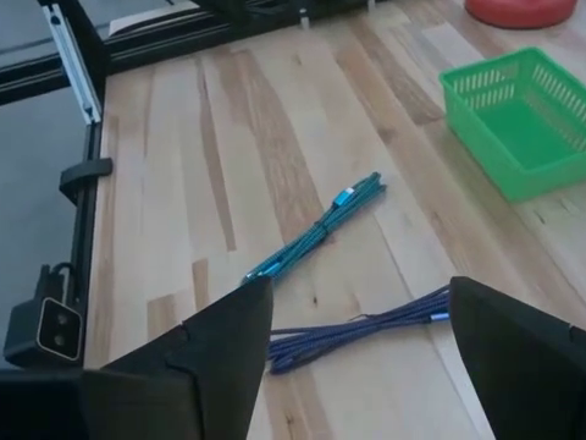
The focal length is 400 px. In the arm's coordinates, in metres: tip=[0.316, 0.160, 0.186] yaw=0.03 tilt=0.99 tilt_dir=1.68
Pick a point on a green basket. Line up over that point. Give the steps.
Green basket: at (538, 128)
Going straight down, the gripper lands at: (372, 420)
Offset right in the picture ~ 0.194 m
Offset up in the picture ~ 0.275 m
Picture right, in the arm's axes = (cos(yaw), sin(yaw)) = (cos(0.03), sin(0.03)) = (1.000, 0.030)
Picture up, in the arm's axes = (-sin(yaw), cos(yaw)) = (-0.030, 1.000)
Move = offset right * picture right + offset up * picture up = 0.194 * (1.000, 0.030) + 0.275 * (-0.030, 1.000) = (0.186, 0.281) m
Goal = tip + move = (0.316, 0.160) + (0.186, 0.281) = (0.502, 0.441) m
Length of the move = sqrt(0.186**2 + 0.281**2) = 0.337 m
Lined up before moving (within 0.02 m)? 0.337 >= 0.02, so no
